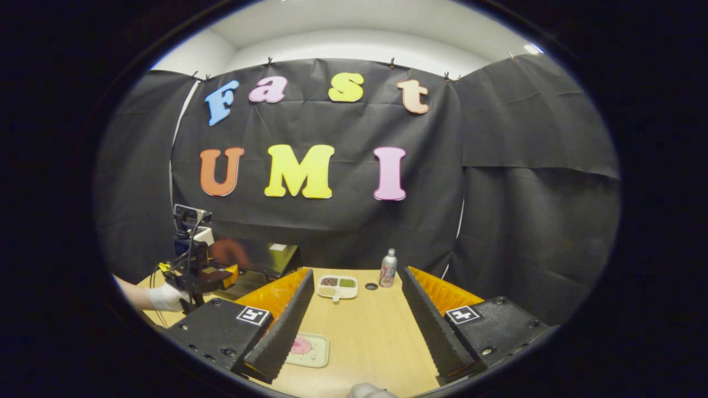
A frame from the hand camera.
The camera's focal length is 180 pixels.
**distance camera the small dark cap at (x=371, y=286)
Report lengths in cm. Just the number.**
63.9

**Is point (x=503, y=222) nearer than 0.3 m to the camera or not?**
No.

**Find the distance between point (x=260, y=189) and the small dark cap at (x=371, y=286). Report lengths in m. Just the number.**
0.724

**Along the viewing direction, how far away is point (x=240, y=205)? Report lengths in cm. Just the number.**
78.8

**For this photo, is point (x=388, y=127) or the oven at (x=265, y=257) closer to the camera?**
oven at (x=265, y=257)

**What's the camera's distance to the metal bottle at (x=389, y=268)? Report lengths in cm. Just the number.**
61.5

